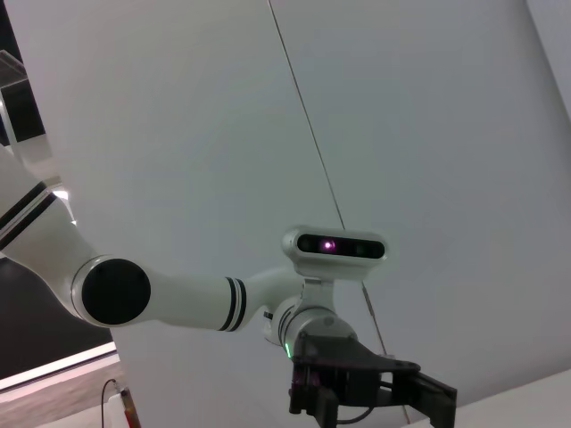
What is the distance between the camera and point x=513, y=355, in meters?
0.83 meters
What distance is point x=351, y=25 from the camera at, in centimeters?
85 centimeters
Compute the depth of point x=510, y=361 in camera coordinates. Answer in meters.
0.83 meters
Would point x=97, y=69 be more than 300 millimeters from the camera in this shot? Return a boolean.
True
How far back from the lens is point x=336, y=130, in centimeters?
85 centimeters
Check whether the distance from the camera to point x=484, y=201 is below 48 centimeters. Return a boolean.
False
